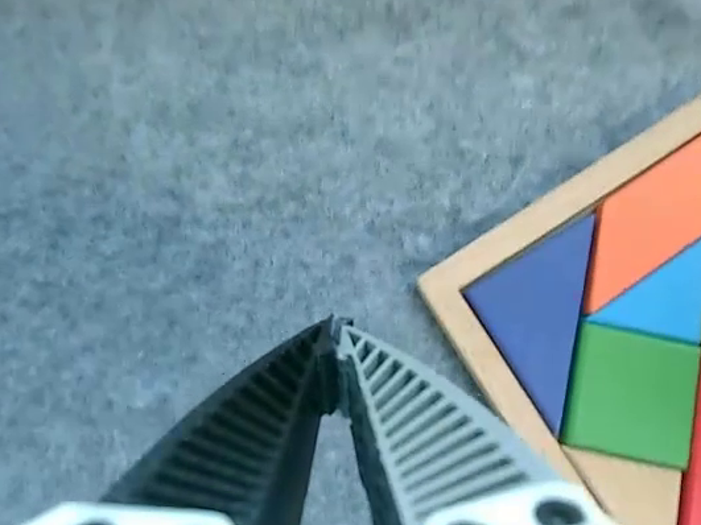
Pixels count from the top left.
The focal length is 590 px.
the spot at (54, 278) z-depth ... 18.8 centimetres
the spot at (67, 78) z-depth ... 19.8 centimetres
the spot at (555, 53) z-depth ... 19.8 centimetres
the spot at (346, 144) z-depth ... 19.4 centimetres
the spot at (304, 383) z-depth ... 11.0 centimetres
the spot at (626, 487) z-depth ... 16.7 centimetres
